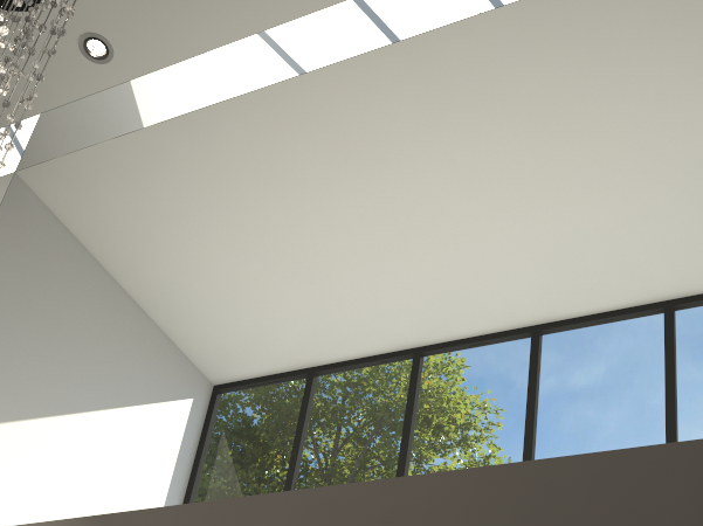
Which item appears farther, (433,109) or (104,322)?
(104,322)

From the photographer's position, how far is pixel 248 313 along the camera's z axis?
7247 mm

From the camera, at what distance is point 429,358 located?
7155 millimetres

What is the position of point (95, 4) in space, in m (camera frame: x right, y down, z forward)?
(-1.32, -1.29, 5.58)

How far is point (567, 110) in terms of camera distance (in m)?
5.61

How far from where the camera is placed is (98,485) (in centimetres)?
649

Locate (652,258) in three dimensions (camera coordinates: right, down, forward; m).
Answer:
(1.83, -0.01, 6.29)

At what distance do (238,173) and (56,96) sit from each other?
3.60 ft

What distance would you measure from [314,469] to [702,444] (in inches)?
163

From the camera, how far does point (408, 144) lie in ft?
19.5

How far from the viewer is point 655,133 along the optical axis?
5638 millimetres

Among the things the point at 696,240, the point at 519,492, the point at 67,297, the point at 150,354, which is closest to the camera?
the point at 519,492

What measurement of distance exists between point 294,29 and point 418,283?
1937mm

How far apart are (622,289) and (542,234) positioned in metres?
0.70

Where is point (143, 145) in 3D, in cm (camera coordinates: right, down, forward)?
(-123, -67, 624)

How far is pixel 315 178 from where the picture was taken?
6224mm

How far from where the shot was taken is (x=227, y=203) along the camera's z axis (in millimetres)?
6484

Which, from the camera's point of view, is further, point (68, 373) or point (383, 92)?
point (68, 373)

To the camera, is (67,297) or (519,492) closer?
(519,492)

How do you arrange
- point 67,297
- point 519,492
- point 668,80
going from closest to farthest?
1. point 519,492
2. point 668,80
3. point 67,297

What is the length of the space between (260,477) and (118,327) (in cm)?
144

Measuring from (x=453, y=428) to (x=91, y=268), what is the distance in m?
2.67

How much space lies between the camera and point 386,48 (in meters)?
5.51
